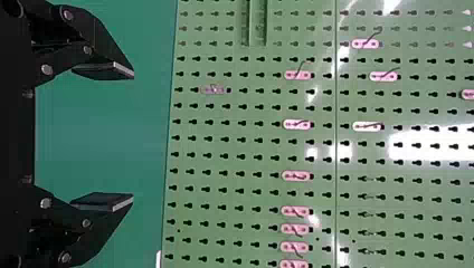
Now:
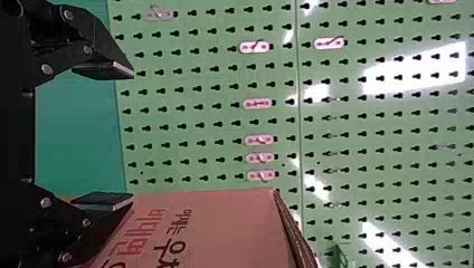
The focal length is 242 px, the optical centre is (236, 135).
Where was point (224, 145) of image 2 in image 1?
[260, 213]
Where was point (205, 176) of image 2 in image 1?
[239, 242]
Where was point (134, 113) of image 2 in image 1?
[180, 173]
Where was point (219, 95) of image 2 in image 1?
[260, 164]
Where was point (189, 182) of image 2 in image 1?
[223, 246]
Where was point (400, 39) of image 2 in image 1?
[436, 128]
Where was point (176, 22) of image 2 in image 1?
[228, 97]
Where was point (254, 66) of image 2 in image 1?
[295, 141]
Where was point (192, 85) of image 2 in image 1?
[237, 153]
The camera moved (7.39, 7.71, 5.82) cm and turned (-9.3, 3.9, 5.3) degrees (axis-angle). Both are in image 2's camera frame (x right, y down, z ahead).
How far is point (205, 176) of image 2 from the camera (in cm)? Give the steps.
Same point in image 1: (239, 242)
Lens distortion: small
Corrected for the turn = (239, 242) rotated by (9.3, -3.9, -5.3) degrees = (230, 198)
Shift in x = 230 − 205 = 25 px
Pixels from centre = 230 − 236 = -6 px
Depth = (focal length × move right − pixels from centre × move ahead) / shift = (242 × 7.39 − (-6) × 5.82) / 25 = (1788.38 − (-34.92)) / 25 = 1823.3 / 25 = 72.9 cm
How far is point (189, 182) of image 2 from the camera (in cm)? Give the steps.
Same point in image 1: (223, 246)
Lens distortion: small
Corrected for the turn = (223, 246) rotated by (9.3, -3.9, -5.3) degrees = (216, 203)
Shift in x = 216 − 189 = 27 px
Pixels from centre = 216 − 236 = -20 px
Depth = (focal length × move right − pixels from centre × move ahead) / shift = (242 × 7.39 − (-20) × 5.82) / 27 = (1788.38 − (-116.4)) / 27 = 1904.78 / 27 = 70.5 cm
